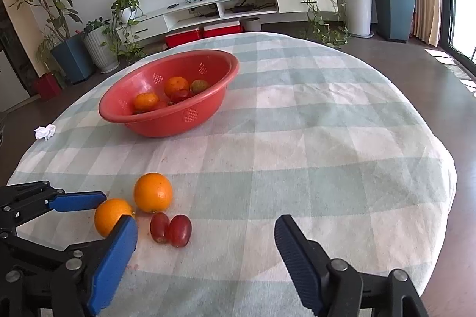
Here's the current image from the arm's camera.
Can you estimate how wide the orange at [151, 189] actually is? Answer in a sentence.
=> I'd say 3.6 cm.
